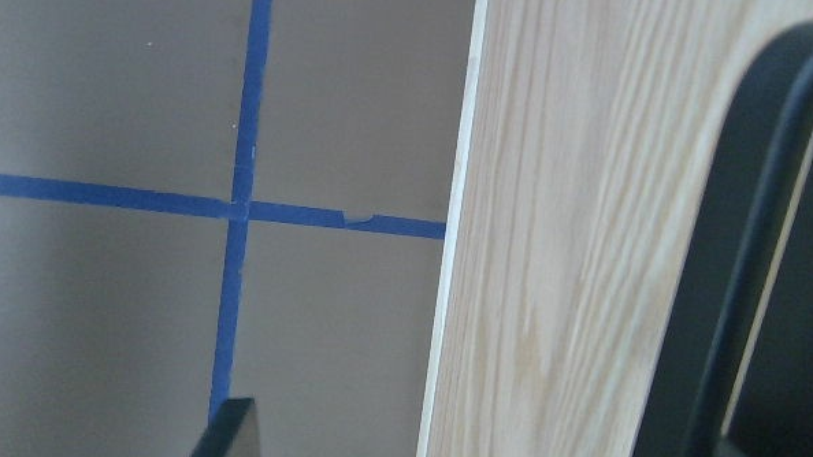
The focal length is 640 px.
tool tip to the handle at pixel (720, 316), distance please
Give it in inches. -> 2.9 inches
